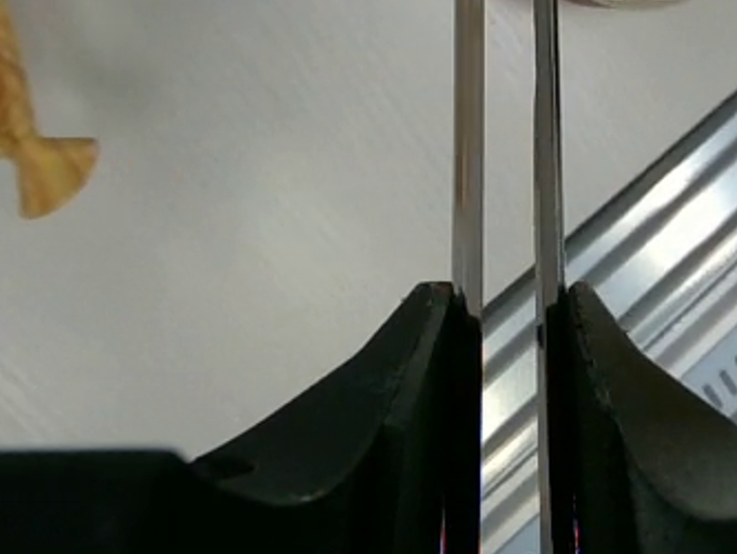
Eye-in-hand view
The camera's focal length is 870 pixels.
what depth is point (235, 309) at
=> roughly 14.2 in
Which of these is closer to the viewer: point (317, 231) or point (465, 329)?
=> point (465, 329)
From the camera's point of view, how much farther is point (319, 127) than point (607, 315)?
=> roughly 8.8 in
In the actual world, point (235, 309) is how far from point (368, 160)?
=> roughly 3.1 in
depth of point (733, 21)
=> roughly 14.7 in
